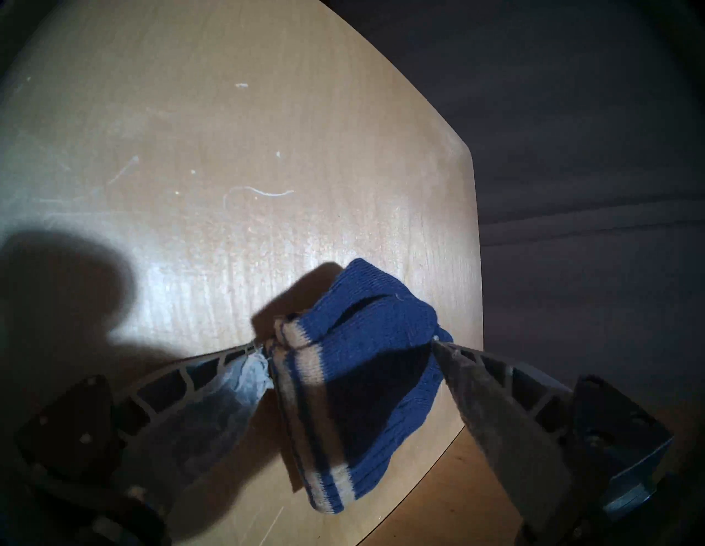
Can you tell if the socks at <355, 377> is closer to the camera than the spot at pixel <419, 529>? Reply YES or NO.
YES

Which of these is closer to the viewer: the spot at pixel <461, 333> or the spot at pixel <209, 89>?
The spot at pixel <209, 89>

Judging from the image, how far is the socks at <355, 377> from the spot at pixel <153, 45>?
Around 15 cm

